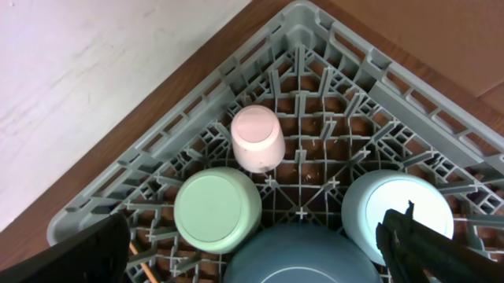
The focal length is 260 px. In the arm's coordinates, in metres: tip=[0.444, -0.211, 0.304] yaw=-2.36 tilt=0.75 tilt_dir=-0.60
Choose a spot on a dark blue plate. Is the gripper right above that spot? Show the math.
Dark blue plate: pixel (303, 255)
Going straight down, the gripper lands at: (283, 224)
Error right in the image ~ 0.023 m
Error up in the image ~ -0.031 m
Image right, in the arm's axes = (cos(yaw), sin(yaw)) = (cos(-2.36), sin(-2.36)) = (-0.710, -0.704)
Image up, in the arm's axes = (-sin(yaw), cos(yaw)) = (0.704, -0.710)
Move = error right * image right + error up * image up = 0.023 * (-0.710, -0.704) + (-0.031) * (0.704, -0.710) = (-0.038, 0.006) m
Goal = tip + move = (0.444, -0.211) + (-0.038, 0.006) = (0.406, -0.205) m
Distance to move = sqrt((-0.038)**2 + 0.006**2) = 0.038 m
Lined up (within 0.02 m)? 0.038 >= 0.02, so no
